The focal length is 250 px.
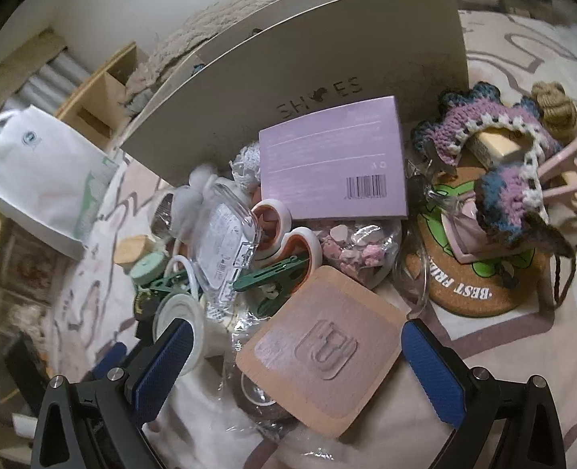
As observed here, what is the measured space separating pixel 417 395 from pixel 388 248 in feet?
0.26

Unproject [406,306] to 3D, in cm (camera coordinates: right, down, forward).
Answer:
(6.5, 3.9, 12.1)

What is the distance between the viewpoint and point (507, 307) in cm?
8.5

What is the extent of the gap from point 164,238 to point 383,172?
0.712 ft

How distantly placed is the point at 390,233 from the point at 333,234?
0.03 m

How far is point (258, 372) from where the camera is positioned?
0.10 meters

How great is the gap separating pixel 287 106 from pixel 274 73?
0.03 m

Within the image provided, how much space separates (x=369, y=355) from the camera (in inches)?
3.91

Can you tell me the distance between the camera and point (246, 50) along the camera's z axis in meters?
0.13

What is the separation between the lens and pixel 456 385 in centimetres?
5.4

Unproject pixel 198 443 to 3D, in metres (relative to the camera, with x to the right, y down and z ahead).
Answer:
(-0.074, 0.163, 0.134)

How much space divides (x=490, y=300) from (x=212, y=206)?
0.643 feet

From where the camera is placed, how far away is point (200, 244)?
197 mm

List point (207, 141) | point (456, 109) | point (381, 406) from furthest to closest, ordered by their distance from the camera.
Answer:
point (207, 141)
point (456, 109)
point (381, 406)

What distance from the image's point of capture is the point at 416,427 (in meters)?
0.08

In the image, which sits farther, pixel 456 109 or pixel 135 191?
pixel 135 191

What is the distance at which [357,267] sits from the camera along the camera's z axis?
0.13 metres

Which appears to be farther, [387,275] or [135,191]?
[135,191]

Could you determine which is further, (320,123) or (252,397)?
(320,123)

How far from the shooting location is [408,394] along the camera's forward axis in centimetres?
9.6

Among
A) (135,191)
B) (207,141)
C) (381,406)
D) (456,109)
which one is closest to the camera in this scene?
(381,406)

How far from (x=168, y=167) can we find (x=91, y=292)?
0.31 metres

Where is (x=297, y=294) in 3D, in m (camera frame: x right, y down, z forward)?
(0.004, 0.031, 0.126)
